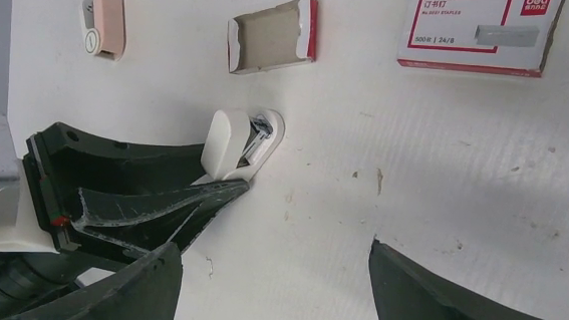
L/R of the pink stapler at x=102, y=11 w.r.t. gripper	left
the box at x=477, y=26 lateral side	right
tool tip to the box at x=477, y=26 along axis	10.0 cm
